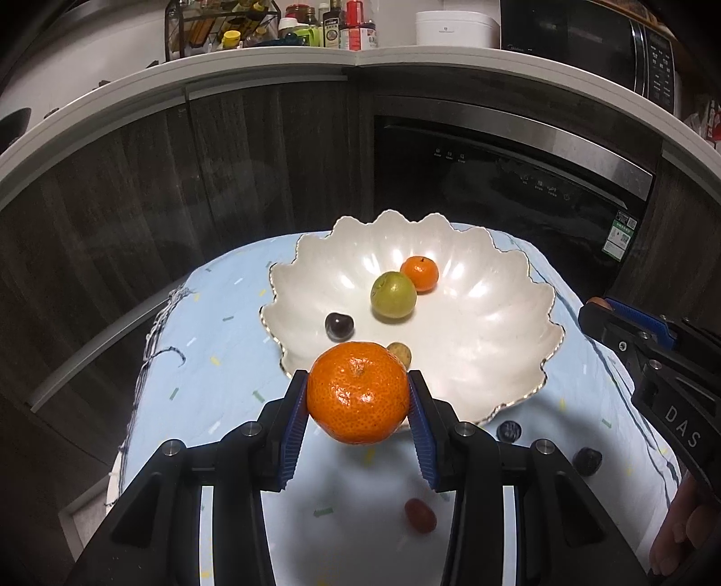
the mandarin at (358, 392), width 1.6 inches
Could you estimate how far the mandarin at (358, 392) is from the camera? 3.8 inches
